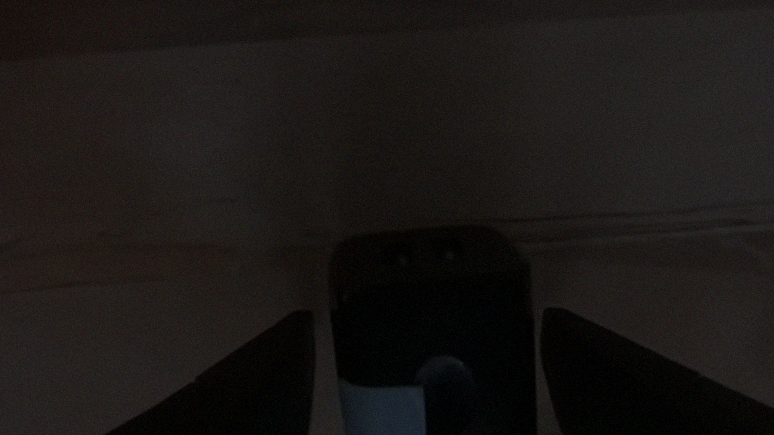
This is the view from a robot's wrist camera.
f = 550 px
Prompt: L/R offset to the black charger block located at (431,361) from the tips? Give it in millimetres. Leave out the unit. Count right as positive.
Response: -4

